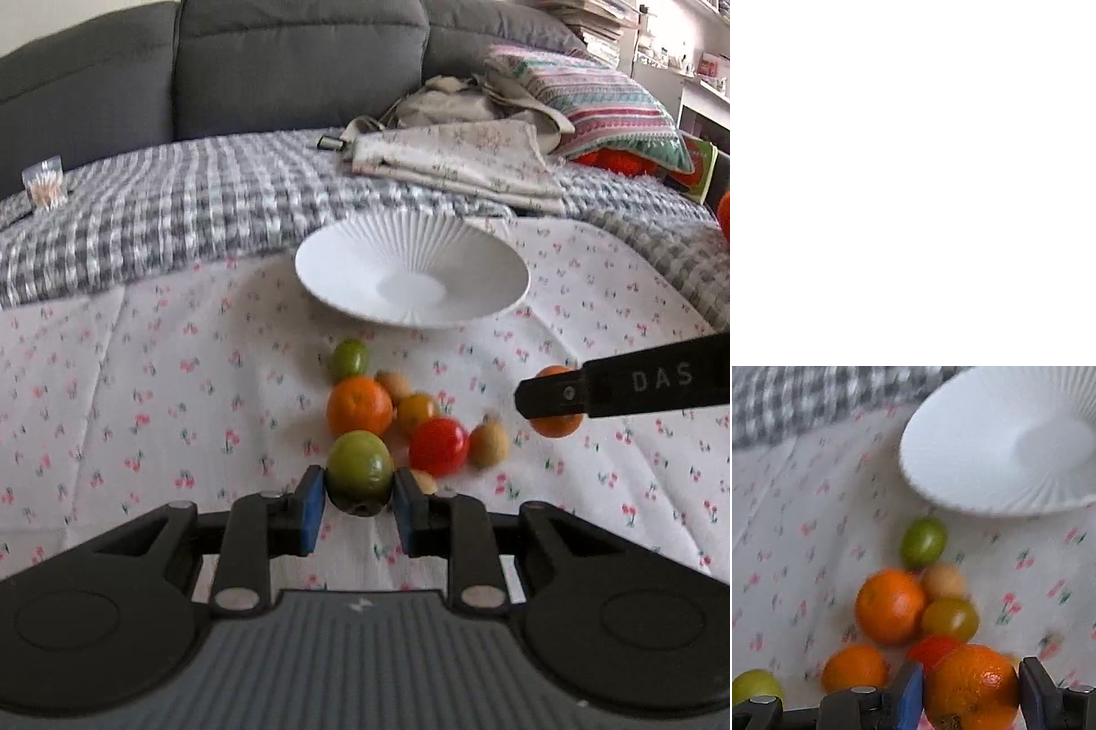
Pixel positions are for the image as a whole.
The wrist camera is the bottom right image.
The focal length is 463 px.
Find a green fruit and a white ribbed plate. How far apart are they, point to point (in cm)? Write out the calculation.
Green fruit: pixel (923, 539), depth ≈ 29.2 cm
White ribbed plate: pixel (1049, 441), depth ≈ 34.0 cm
Difference across the image ≈ 11.8 cm
Depth difference = 34.0 − 29.2 = 4.8 cm
Straight-line distance = √(difference across the image² + depth difference²) = √(11.8² + 4.8²) = 12.7 cm
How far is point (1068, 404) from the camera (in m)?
0.354
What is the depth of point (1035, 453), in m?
0.336
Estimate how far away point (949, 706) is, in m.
0.129
